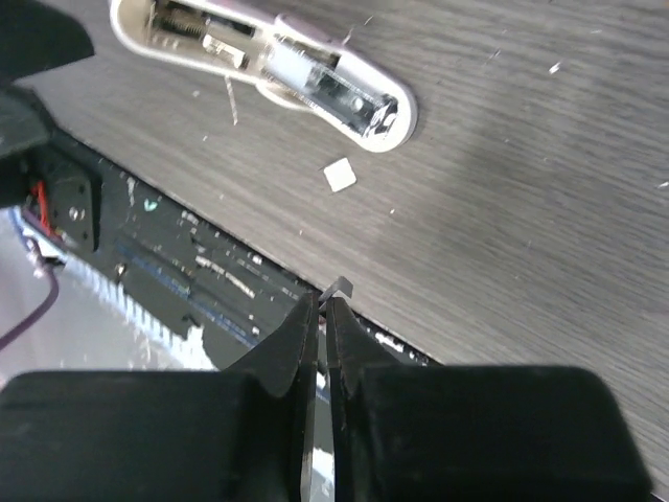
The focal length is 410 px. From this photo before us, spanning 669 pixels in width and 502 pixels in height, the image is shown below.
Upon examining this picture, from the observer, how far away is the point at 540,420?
0.032 metres

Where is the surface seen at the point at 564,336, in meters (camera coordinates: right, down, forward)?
(0.091, 0.031, 0.157)

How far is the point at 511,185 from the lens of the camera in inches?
5.88

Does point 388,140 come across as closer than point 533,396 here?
No

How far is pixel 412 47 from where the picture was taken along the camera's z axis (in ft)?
0.497

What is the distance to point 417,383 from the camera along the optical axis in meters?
0.034

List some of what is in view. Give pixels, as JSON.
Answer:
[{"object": "staples", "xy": [337, 288]}]

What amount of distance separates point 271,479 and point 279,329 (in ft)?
0.158

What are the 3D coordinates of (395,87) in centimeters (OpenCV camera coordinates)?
(2.5, -6.3, 15.2)

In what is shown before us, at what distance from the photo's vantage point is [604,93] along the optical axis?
0.413ft

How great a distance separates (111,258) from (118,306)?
46mm

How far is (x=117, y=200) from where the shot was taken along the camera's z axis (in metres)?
0.291

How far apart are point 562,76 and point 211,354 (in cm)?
25.7

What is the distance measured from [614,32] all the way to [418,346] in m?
0.139

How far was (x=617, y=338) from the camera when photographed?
0.147 metres

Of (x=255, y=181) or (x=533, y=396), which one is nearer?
(x=533, y=396)

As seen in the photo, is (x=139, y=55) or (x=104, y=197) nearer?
(x=139, y=55)

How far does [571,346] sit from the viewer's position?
15.7cm
